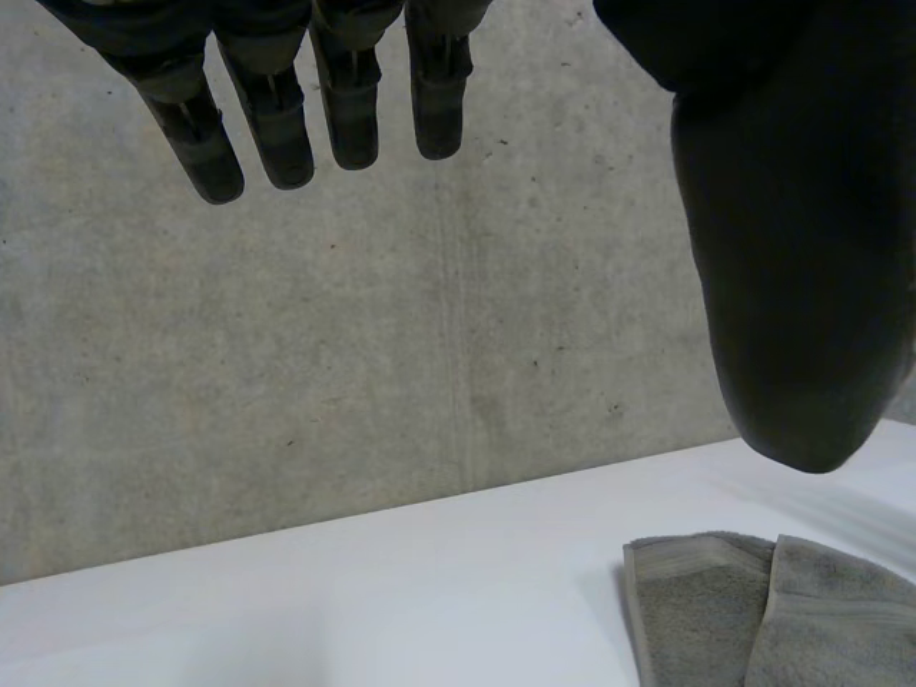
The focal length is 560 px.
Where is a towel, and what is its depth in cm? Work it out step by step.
Location: (694, 587)
Endpoints: (629, 609), (763, 609)
Apparent size = 763 - 629 = 134 px
Actual size ≈ 9.3 cm
Distance from the camera = focal length · actual size / apparent size = 560 · 9.3 / 134 = 38.9 cm
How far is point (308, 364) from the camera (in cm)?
64.1
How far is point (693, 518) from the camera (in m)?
0.61
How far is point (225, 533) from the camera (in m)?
0.64
